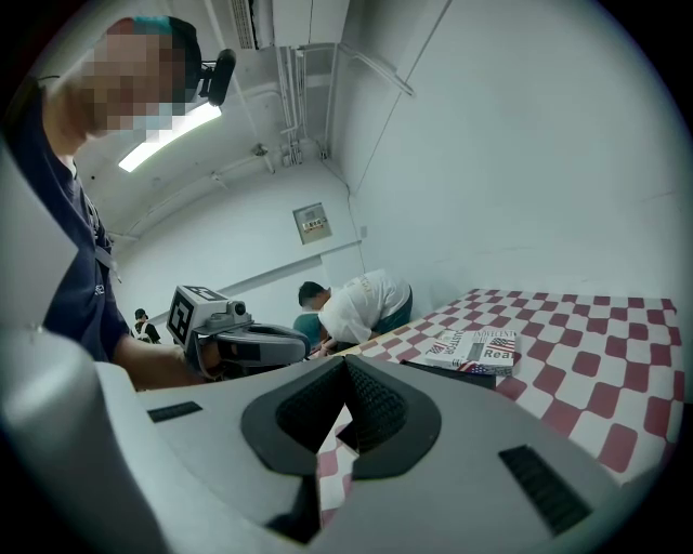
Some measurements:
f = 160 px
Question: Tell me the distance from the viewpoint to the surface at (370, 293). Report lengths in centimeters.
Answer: Roughly 91.7 centimeters from the viewpoint.

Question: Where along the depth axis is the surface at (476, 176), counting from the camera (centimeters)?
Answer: Depth: 60.1 centimeters.

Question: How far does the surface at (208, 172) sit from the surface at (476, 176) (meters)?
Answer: ~3.134 meters

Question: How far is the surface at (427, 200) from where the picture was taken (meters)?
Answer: Roughly 1.023 meters from the viewpoint.

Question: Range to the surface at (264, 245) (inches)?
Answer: Around 91.2 inches.

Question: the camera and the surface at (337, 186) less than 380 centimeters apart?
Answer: yes

